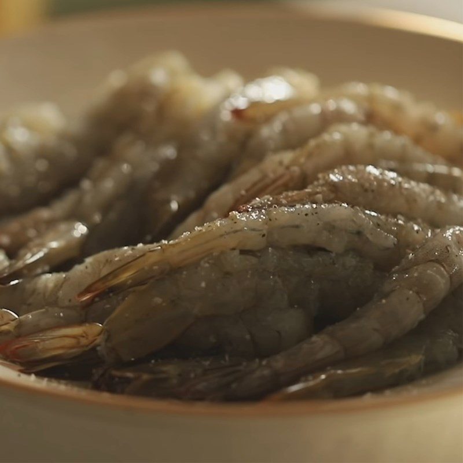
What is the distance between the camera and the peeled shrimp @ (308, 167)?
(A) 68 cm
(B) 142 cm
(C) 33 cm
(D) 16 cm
C
